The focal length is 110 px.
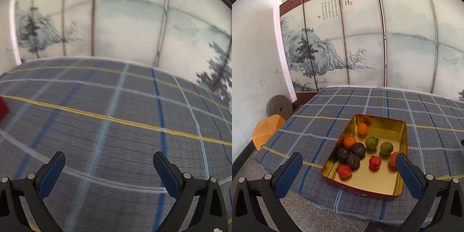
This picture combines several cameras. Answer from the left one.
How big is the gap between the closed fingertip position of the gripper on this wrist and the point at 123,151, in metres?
0.03

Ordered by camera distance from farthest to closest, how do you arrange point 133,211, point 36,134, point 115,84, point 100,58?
point 100,58
point 115,84
point 36,134
point 133,211

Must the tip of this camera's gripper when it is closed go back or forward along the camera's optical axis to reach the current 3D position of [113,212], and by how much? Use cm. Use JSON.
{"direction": "back", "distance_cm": 3.5}

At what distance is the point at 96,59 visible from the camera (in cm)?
44.4

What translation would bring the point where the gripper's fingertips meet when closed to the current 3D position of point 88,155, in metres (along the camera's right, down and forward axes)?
(-0.030, 0.013, 0.016)

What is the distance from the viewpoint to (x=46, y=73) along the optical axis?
1.072 feet

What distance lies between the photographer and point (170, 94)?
287 millimetres

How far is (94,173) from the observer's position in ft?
0.41

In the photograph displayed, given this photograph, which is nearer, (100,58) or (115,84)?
(115,84)

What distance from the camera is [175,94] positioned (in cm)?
29.1

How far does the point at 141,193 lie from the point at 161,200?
0.101 ft

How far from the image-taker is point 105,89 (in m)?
0.26

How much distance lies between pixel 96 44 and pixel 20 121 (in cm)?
78.8

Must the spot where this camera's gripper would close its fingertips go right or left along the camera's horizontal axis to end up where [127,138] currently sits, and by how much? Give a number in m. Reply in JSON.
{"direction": "right", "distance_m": 0.026}

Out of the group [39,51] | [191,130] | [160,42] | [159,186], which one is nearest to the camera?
[159,186]

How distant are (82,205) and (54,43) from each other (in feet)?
4.63

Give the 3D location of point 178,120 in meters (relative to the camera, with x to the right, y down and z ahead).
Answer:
(0.139, 0.008, 0.214)

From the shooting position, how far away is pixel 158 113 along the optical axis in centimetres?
22.2

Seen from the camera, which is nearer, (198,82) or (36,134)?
(36,134)

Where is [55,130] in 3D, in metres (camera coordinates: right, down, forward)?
(-0.101, 0.024, 0.164)

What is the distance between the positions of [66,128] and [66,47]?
1137 mm

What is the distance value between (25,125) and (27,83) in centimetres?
22.2

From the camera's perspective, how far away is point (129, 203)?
0.333 ft

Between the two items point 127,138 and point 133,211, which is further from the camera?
point 127,138

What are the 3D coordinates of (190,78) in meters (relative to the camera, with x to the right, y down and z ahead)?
(0.541, -0.274, 0.632)

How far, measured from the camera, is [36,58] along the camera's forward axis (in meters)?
1.06

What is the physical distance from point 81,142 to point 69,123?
0.148 ft
